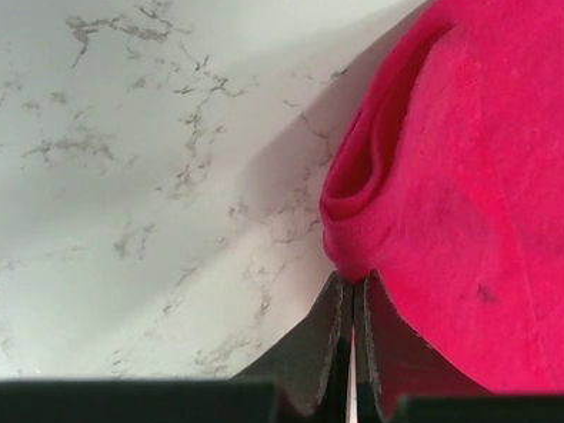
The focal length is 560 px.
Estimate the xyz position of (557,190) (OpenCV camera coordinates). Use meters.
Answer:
(0.134, -0.010, 0.257)

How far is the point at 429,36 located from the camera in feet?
0.636

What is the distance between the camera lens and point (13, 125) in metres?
0.136

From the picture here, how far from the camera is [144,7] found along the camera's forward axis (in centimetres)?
14.5

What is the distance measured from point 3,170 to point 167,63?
4.7cm

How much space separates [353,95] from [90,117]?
83 millimetres

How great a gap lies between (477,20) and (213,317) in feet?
0.478

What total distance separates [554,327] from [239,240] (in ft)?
0.649

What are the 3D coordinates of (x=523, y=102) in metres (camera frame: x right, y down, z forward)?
(0.105, -0.048, 0.232)

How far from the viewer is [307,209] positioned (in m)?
0.186

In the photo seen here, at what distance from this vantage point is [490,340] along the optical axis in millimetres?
251

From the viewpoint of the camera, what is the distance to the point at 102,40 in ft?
0.466

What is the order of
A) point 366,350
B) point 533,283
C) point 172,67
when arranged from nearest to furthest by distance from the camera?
1. point 366,350
2. point 172,67
3. point 533,283

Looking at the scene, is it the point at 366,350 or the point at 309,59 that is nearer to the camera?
the point at 366,350

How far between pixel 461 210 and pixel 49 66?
156 millimetres

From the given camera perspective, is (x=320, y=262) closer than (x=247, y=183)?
No

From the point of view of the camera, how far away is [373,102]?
0.604ft

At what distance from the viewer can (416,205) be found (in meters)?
0.207

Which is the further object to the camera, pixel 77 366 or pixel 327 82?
pixel 327 82

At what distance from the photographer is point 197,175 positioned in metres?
0.163

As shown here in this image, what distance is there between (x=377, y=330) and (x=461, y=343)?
0.517ft

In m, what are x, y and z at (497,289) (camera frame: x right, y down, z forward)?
(0.099, 0.036, 0.246)

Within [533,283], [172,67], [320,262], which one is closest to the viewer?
[172,67]
